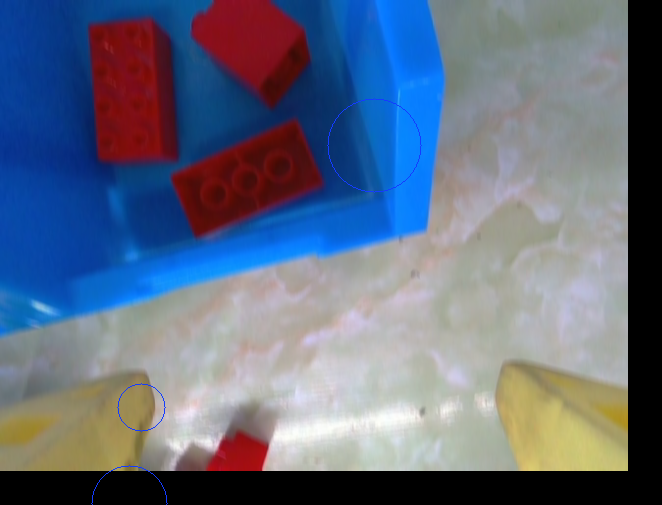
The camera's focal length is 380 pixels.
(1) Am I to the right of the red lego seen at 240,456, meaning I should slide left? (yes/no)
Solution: Yes.
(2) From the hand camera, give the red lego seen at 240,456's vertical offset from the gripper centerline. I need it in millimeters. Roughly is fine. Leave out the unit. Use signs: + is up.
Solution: -106
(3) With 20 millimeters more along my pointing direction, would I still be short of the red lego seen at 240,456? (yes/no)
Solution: Yes.
